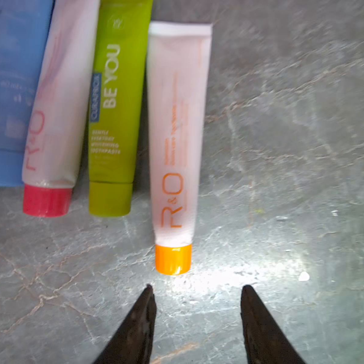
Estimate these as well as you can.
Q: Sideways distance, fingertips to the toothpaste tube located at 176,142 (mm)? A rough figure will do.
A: 16 mm to the left
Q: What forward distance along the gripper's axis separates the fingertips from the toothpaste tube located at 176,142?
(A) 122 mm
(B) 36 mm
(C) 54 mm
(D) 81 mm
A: (D) 81 mm
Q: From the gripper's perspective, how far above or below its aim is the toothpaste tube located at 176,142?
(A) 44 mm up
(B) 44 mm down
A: (A) 44 mm up
